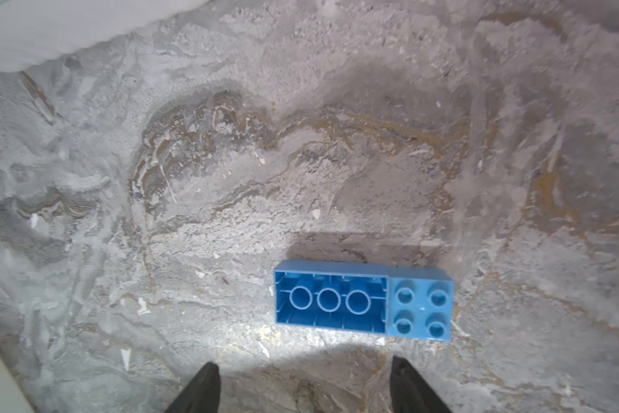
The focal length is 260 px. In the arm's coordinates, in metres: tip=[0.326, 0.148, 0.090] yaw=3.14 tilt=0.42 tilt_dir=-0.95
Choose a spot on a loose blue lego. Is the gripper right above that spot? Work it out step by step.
Loose blue lego: at (329, 298)
Going straight down, the gripper lands at: (323, 310)
Error right in the picture ≈ 0.003 m
Error up in the picture ≈ 0.005 m
Picture right, in the arm's axes = (cos(yaw), sin(yaw)) = (cos(3.14), sin(3.14)) = (-1.000, 0.002)
Picture up, in the arm's axes = (-sin(yaw), cos(yaw)) = (-0.002, -1.000)
Move = error right · picture right + error up · picture up = 0.003 · (-1.000, 0.002) + 0.005 · (-0.002, -1.000) = (-0.003, -0.005) m
Target = tip + move = (0.326, 0.148) + (-0.003, -0.005) = (0.323, 0.143) m
Length of the move = √((-0.003)² + (-0.005)²) = 0.006 m
Lined up (within 0.02 m)? 0.006 < 0.02, so yes
